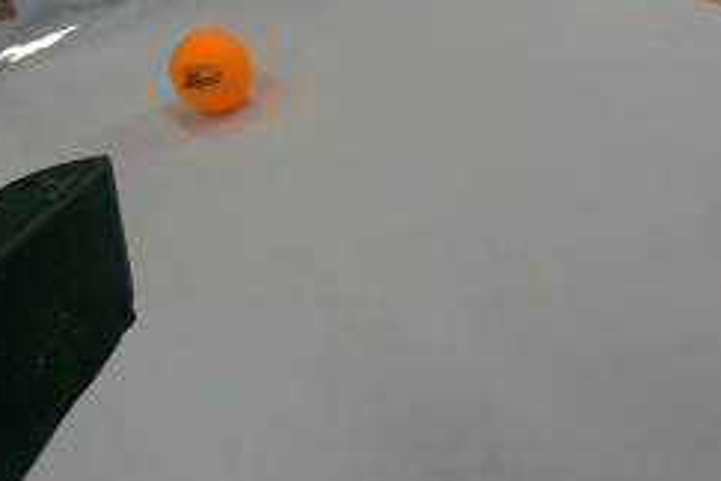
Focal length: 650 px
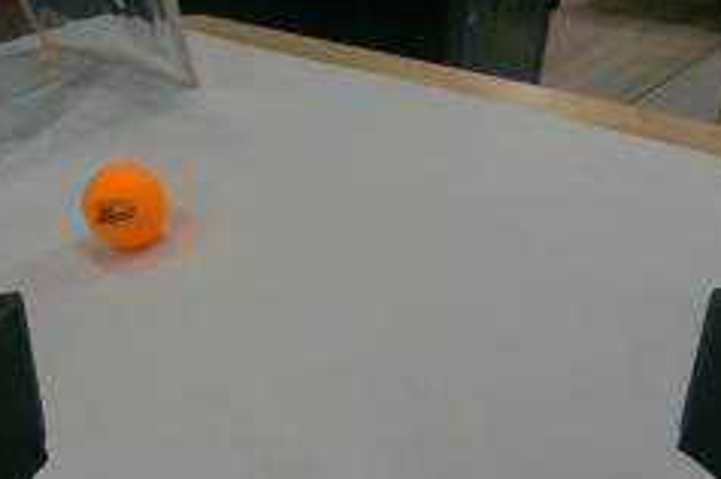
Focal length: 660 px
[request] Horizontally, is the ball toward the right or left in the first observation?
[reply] left
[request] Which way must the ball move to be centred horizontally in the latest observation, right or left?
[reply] right
